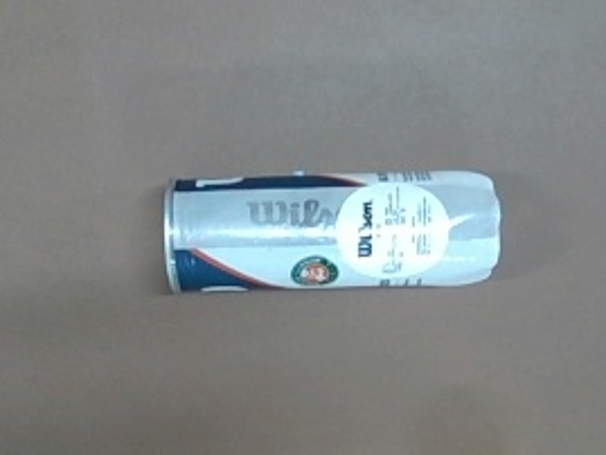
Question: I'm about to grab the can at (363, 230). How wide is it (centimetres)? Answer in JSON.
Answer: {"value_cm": 7.1}

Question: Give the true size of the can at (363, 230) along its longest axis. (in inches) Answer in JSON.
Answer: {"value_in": 8.2}

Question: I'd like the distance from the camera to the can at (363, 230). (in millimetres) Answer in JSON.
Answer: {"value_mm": 542}

